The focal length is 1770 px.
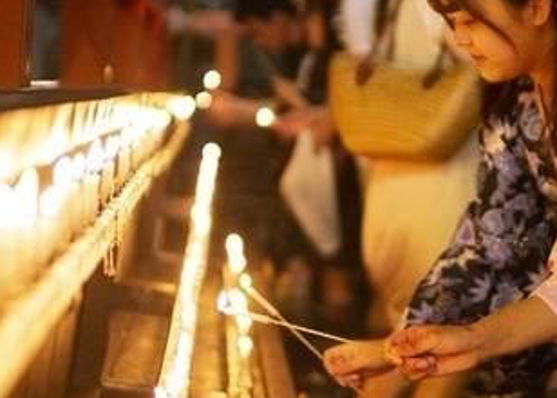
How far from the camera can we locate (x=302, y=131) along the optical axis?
10686 millimetres

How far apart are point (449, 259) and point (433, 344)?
5.52ft

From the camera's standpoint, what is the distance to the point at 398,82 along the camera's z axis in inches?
295

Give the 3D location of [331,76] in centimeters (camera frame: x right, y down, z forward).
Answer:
(25, -56, 815)

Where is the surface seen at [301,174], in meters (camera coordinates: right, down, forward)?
(0.14, -0.15, 10.78)

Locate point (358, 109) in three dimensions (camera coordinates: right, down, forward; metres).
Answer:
(0.35, -0.39, 7.73)

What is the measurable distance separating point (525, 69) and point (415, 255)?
2990 mm

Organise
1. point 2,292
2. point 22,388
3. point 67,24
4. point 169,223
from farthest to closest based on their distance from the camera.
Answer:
point 169,223 → point 67,24 → point 22,388 → point 2,292

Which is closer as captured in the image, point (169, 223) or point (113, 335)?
point (113, 335)

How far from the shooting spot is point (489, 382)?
24.2 feet

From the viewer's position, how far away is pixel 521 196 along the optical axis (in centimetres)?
533

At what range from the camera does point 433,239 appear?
761 cm

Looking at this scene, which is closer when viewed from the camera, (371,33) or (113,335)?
(113,335)

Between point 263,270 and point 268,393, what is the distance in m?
5.20

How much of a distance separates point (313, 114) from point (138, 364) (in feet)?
18.6

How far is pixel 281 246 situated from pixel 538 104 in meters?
6.84

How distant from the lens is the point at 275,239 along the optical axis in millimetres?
12031

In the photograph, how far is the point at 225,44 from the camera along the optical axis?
14.2 meters

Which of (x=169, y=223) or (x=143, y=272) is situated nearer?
(x=143, y=272)

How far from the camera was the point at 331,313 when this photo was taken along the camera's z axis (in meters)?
9.49

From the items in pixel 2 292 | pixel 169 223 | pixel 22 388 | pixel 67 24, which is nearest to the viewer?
pixel 2 292

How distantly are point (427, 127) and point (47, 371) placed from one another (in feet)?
11.9

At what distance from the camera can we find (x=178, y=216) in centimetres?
915
